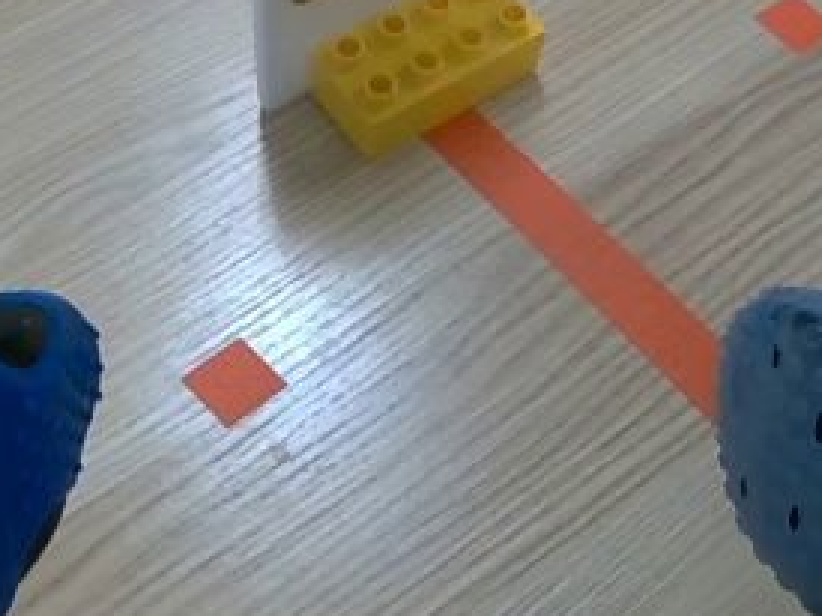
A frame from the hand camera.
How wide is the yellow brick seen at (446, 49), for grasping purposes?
3.4 cm.
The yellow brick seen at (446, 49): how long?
6.4 cm.
